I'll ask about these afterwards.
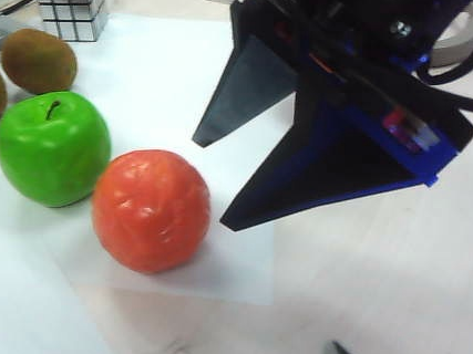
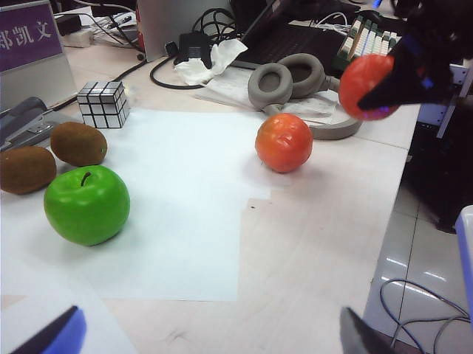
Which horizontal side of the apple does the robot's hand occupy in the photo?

right

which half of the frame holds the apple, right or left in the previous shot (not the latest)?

left

